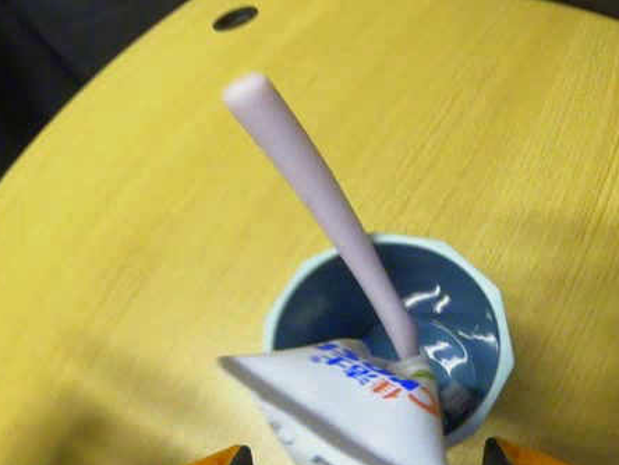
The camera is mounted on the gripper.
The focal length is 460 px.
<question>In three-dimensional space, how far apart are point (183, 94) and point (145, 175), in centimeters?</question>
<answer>Approximately 10cm.</answer>
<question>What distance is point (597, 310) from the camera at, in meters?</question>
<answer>Around 0.21m.</answer>
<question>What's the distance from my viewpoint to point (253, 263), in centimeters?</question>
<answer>About 29cm.</answer>
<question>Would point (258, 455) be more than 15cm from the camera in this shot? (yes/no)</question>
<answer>yes</answer>
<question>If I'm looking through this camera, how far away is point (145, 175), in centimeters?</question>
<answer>36cm from the camera.</answer>
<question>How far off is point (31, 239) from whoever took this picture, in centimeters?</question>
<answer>It's 37cm away.</answer>
